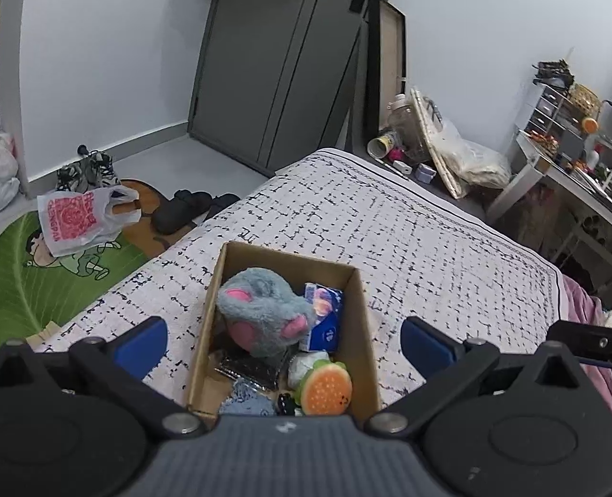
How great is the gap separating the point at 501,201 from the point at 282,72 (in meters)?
1.014

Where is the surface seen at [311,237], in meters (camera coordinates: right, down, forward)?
(0.009, -0.018, 0.580)

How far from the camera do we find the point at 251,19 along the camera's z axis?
1304mm

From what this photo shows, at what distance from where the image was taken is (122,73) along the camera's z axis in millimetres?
1146

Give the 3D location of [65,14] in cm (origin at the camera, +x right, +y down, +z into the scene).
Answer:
(-77.1, -75.6, 76.2)

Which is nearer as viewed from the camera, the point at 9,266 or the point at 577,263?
the point at 9,266

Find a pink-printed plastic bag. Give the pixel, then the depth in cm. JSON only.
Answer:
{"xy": [75, 222], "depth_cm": 94.4}

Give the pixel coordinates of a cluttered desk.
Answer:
(599, 183)

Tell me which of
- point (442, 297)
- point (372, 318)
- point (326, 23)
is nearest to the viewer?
point (372, 318)

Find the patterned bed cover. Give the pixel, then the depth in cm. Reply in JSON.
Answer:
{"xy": [433, 250], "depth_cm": 66.5}

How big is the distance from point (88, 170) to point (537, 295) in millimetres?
1432

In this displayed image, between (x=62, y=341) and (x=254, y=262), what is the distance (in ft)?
0.772

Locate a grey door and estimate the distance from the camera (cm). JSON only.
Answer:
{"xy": [281, 59], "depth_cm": 134.8}

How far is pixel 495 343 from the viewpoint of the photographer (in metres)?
0.486

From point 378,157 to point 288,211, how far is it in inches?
20.79

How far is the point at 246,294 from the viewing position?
340 mm

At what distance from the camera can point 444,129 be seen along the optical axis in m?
1.002

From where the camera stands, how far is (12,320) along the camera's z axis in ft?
2.253

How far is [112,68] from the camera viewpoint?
3.557 ft

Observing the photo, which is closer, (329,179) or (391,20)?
(329,179)

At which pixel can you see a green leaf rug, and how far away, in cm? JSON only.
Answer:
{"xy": [18, 278], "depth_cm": 78.3}

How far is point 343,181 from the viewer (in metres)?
0.758

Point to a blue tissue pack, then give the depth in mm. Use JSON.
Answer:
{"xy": [326, 317], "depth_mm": 385}
